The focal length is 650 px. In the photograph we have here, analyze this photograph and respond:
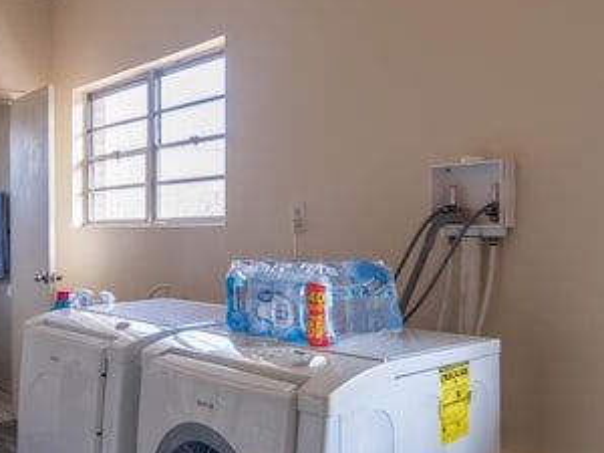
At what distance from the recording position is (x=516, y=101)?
6.38 feet

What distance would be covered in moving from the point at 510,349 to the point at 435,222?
0.41 meters

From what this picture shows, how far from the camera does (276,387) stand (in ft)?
4.22

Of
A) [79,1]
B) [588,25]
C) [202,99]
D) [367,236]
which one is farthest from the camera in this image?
[79,1]

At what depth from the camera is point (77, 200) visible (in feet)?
12.3

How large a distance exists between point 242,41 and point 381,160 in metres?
0.88

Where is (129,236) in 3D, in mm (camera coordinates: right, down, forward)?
(-890, 51, 3267)

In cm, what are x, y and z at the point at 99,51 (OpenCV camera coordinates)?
(-111, -96, 348)

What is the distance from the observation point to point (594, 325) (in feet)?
5.93

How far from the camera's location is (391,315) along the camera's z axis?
1.79 meters

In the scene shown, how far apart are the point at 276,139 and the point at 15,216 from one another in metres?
1.92

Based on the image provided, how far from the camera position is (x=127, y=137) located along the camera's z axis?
11.4ft

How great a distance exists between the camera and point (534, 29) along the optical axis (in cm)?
191

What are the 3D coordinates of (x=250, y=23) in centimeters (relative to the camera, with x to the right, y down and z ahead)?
(-22, -82, 268)

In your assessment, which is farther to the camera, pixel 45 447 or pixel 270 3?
pixel 270 3

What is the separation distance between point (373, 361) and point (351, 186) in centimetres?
105

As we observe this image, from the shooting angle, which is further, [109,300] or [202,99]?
[202,99]

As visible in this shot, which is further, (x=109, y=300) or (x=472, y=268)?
(x=109, y=300)

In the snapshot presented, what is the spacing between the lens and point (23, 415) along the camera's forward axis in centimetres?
199

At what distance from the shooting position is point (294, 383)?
1286 mm

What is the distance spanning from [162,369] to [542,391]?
1052mm

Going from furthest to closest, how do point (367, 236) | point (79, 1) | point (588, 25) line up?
1. point (79, 1)
2. point (367, 236)
3. point (588, 25)

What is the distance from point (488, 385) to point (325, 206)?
94cm
